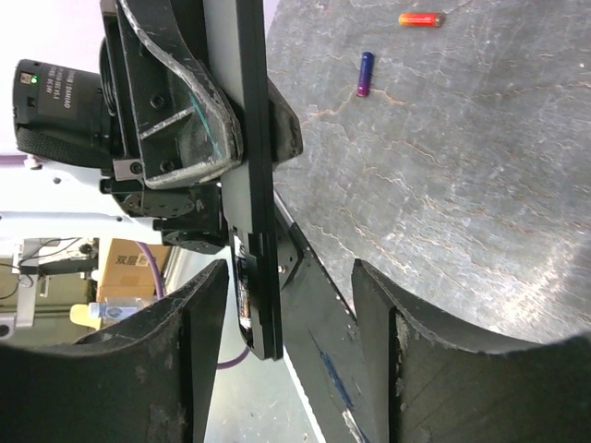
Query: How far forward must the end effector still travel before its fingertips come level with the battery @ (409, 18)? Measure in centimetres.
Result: Something like 25.2 centimetres.
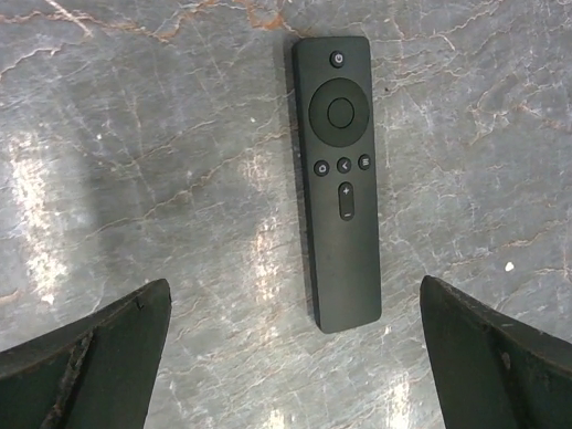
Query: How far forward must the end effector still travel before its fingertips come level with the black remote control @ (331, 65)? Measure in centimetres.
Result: Something like 10.9 centimetres.
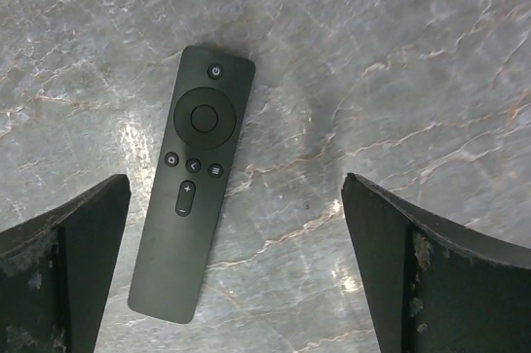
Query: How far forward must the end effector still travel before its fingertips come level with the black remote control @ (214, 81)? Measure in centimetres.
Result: Something like 6.4 centimetres.
